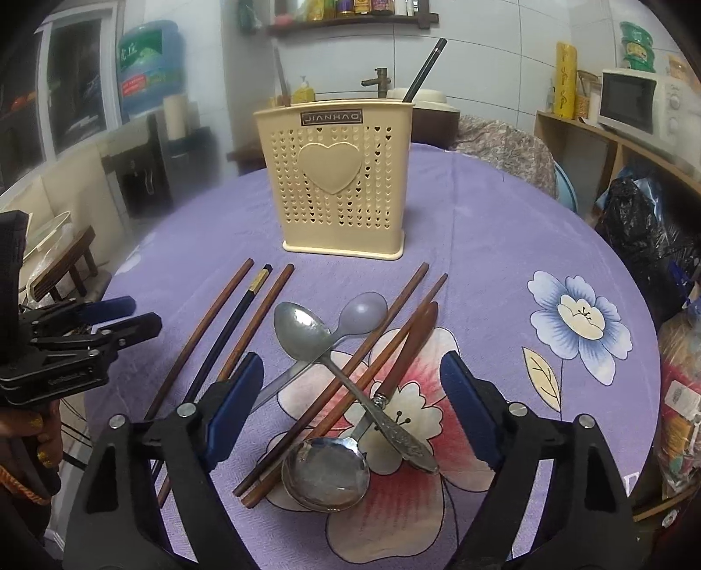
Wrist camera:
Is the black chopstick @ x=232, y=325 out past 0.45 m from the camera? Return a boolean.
false

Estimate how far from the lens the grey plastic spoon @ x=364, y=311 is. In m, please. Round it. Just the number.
0.21

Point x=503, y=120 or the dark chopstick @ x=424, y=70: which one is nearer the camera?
dark chopstick @ x=424, y=70

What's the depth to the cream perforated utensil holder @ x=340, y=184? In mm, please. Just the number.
231

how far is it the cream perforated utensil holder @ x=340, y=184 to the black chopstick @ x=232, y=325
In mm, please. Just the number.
154

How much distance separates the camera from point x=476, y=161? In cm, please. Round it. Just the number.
53

